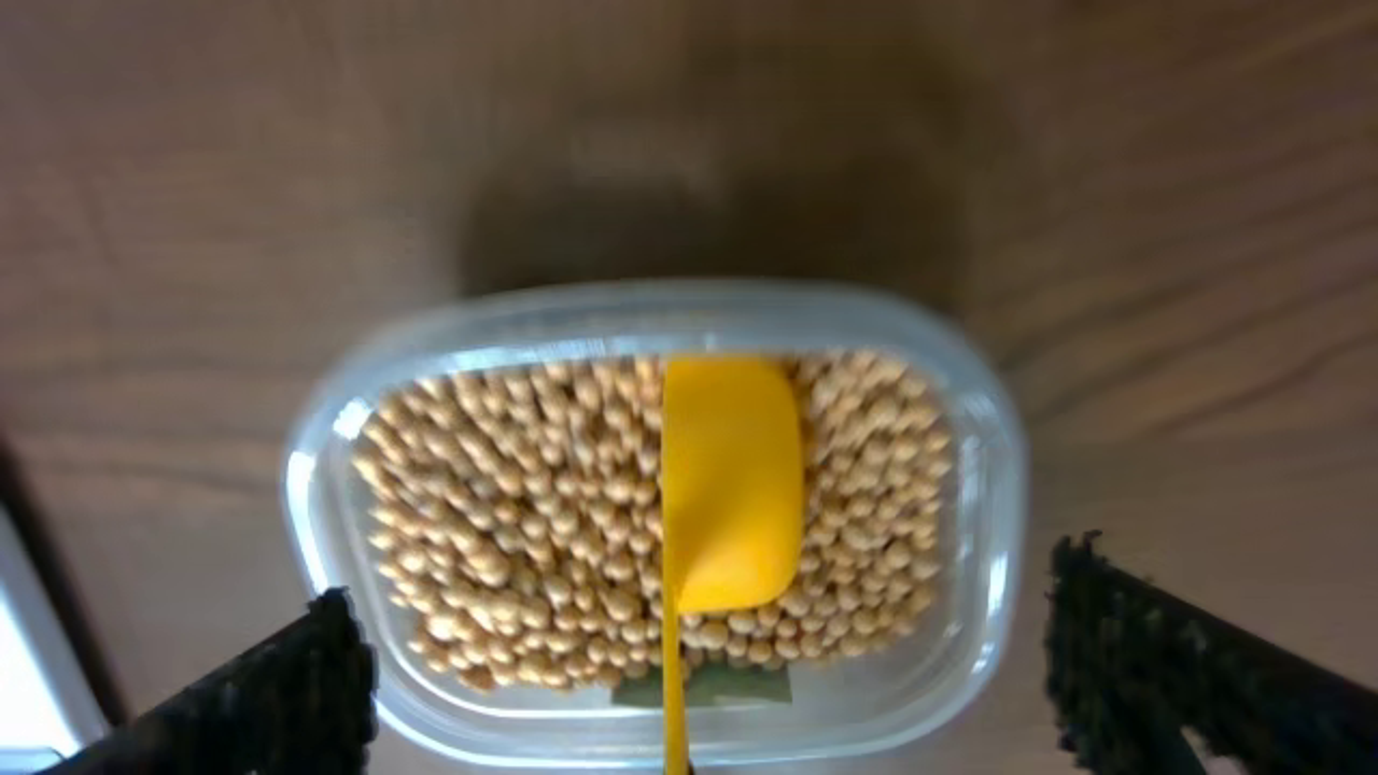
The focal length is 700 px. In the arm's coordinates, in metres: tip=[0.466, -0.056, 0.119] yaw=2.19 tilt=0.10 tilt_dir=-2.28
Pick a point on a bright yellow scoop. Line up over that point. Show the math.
Bright yellow scoop: at (733, 485)
Spot straight below the gripper: (690, 461)
Offset right in the picture ~ 0.009 m
Offset up in the picture ~ -0.004 m
Picture right, in the arm's axes = (cos(yaw), sin(yaw)) = (cos(2.19), sin(2.19)) = (-0.580, 0.814)
Picture up, in the arm's axes = (-sin(yaw), cos(yaw)) = (-0.814, -0.580)
Move = offset right * picture right + offset up * picture up = 0.009 * (-0.580, 0.814) + (-0.004) * (-0.814, -0.580) = (-0.002, 0.010) m
New position = tip + move = (0.466, -0.056) + (-0.002, 0.010) = (0.464, -0.046) m
Length of the move = sqrt((-0.002)**2 + 0.010**2) = 0.010 m
Lined up to begin with (within 0.02 m)? 0.010 < 0.02, so yes
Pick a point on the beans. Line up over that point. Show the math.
Beans: at (496, 517)
Spot straight below the gripper: (690, 461)
Offset right in the picture ~ -0.047 m
Offset up in the picture ~ -0.021 m
Picture right, in the arm's axes = (cos(yaw), sin(yaw)) = (cos(2.19), sin(2.19)) = (-0.580, 0.814)
Picture up, in the arm's axes = (-sin(yaw), cos(yaw)) = (-0.814, -0.580)
Move = offset right * picture right + offset up * picture up = -0.047 * (-0.580, 0.814) + (-0.021) * (-0.814, -0.580) = (0.044, -0.026) m
New position = tip + move = (0.466, -0.056) + (0.044, -0.026) = (0.510, -0.082) m
Length of the move = sqrt(0.044**2 + (-0.026)**2) = 0.051 m
Lined up to begin with (within 0.02 m)? 0.051 >= 0.02, so no
